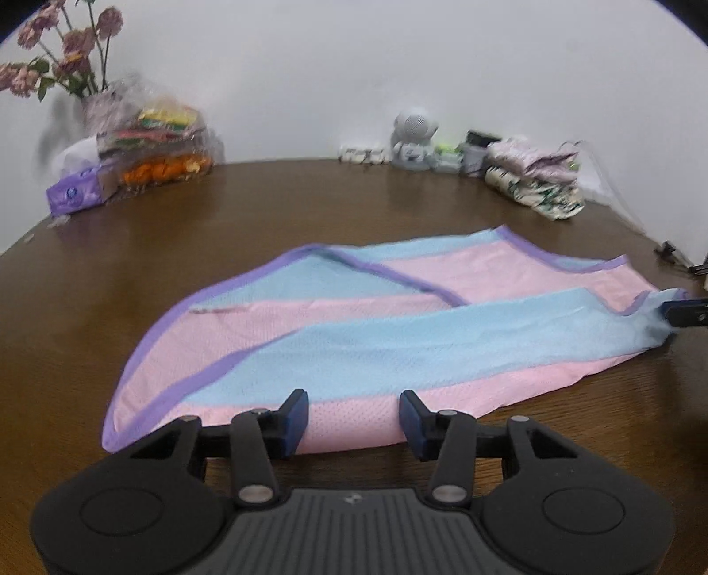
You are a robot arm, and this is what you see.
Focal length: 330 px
When you look at this picture and think about how far things are from the camera, which would you say is nearer, the table at column 133, row 248 or the surface at column 167, row 119?
The table at column 133, row 248.
Report the depth value at the surface at column 590, row 198. Use cm. Roughly is fine. Spell it out.
Sixty-five centimetres.
Quick one: depth of the surface at column 463, row 155? Use cm. Roughly is fine. Spell it out.
Sixty-two centimetres.
Could you check which is nearer to the camera, the surface at column 336, row 426 or the surface at column 364, row 163?
The surface at column 336, row 426.
